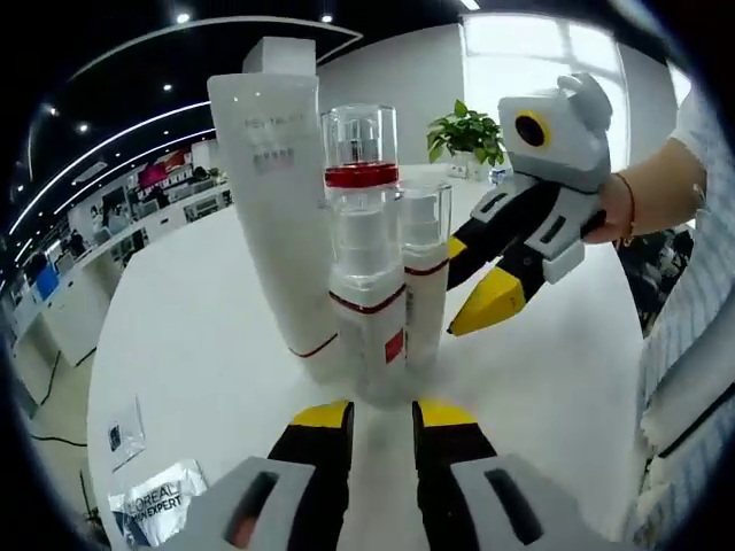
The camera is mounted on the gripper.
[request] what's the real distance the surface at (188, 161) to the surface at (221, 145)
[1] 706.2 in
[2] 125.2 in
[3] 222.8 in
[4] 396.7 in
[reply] [3]
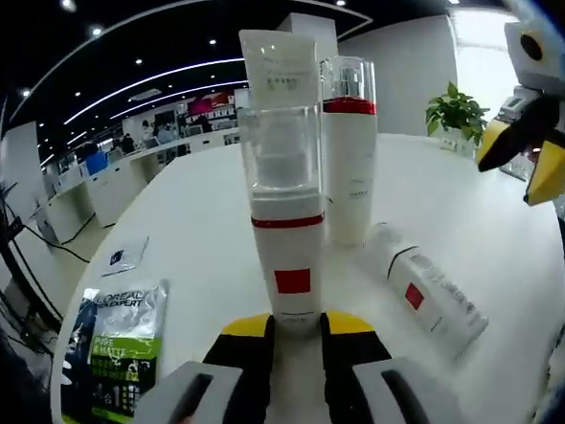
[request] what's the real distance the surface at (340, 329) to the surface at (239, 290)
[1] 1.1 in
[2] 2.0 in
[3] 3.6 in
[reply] [3]
